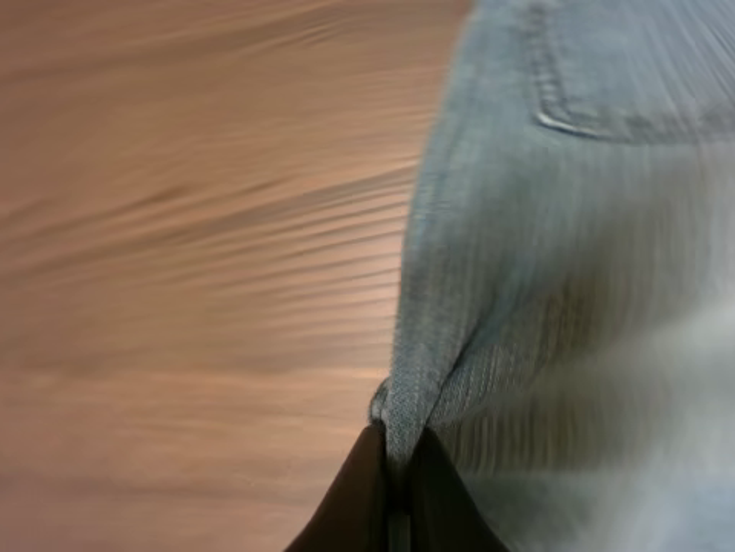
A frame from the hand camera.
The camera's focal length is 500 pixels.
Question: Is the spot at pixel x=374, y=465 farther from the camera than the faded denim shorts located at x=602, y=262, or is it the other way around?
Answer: It's the faded denim shorts located at x=602, y=262.

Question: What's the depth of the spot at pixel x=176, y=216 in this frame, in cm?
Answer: Roughly 33.0 centimetres.

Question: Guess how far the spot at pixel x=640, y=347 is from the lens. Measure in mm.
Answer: Maybe 241 millimetres.

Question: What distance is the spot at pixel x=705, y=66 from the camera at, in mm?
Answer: 227 millimetres.

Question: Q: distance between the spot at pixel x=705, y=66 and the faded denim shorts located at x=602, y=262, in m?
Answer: It's about 0.105 metres.

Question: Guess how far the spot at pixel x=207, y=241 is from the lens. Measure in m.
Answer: Looks like 0.325 metres.

